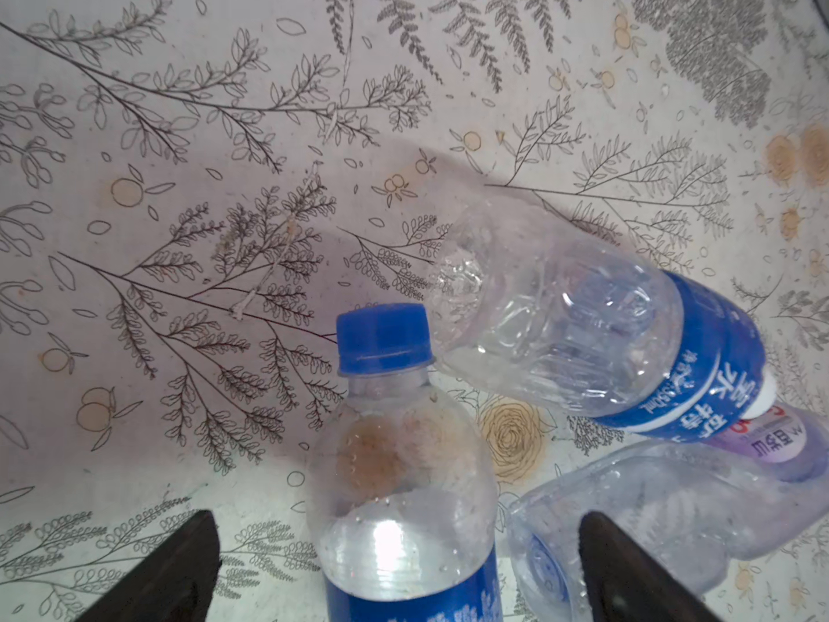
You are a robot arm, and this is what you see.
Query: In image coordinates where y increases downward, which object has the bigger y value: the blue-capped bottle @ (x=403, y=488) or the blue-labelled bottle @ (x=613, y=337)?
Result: The blue-capped bottle
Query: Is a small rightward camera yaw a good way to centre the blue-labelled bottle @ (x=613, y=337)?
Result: Yes
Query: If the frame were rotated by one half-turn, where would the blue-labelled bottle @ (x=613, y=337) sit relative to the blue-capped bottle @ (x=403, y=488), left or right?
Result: Left
